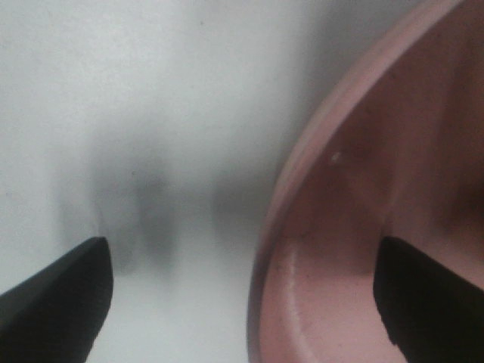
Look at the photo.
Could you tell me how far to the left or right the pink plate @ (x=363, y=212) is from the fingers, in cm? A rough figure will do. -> 4 centimetres right
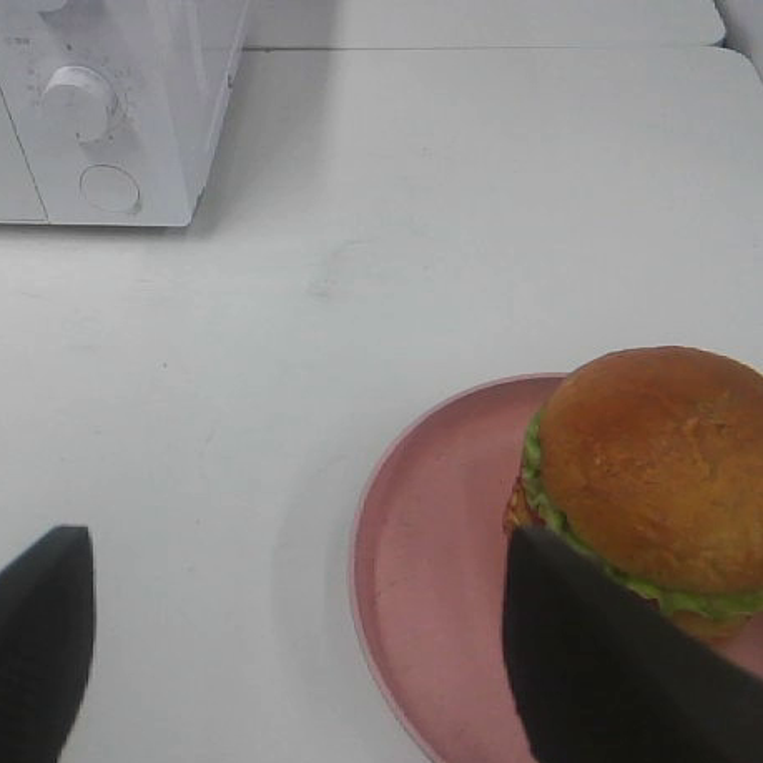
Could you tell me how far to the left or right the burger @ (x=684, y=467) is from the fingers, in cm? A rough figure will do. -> 13 centimetres right
